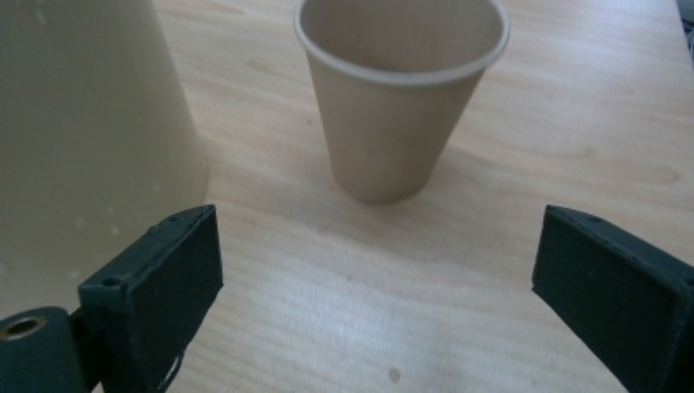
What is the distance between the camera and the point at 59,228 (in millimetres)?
109

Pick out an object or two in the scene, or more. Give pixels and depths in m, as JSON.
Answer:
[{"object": "bowl", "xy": [89, 123], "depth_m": 0.105}, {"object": "small paper cup", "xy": [400, 90], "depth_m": 0.109}]

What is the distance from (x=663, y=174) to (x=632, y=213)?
0.04m

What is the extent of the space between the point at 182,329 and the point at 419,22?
150 millimetres

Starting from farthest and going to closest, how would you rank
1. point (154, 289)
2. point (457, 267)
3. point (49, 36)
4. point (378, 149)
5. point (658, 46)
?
1. point (658, 46)
2. point (457, 267)
3. point (378, 149)
4. point (49, 36)
5. point (154, 289)

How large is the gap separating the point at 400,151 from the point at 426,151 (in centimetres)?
1.3

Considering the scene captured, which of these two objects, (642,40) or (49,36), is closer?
(49,36)

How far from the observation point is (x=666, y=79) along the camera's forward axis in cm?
23.1

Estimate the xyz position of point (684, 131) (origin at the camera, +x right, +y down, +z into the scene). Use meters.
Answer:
(0.197, -0.037, 0.206)

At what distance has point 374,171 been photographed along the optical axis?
0.501 ft

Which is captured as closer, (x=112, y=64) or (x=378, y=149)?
(x=112, y=64)

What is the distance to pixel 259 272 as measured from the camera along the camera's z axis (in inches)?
6.20

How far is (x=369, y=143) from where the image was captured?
0.14 meters

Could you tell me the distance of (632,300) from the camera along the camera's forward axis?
2.50 inches

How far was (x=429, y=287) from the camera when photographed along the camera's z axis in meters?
0.15

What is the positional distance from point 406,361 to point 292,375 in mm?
44

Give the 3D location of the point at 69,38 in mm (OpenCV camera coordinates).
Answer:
(-73, -42, 94)

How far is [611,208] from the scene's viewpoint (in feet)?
0.58
